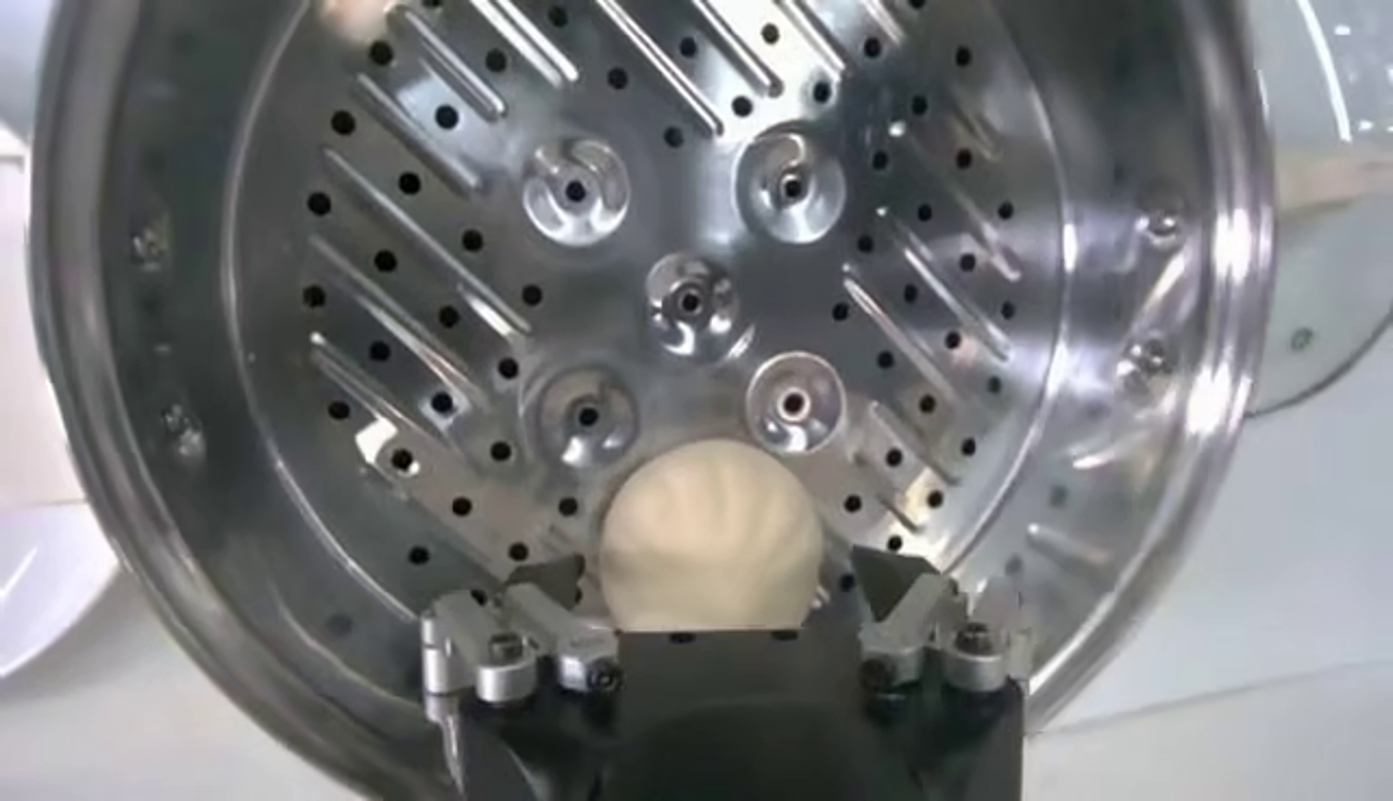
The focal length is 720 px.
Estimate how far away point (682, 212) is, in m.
0.235
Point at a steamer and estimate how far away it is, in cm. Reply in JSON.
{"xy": [129, 438], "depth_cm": 15.8}
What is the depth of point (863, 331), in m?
0.256
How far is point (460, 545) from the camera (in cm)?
23.9
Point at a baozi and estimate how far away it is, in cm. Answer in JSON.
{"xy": [708, 534], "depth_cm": 24.2}
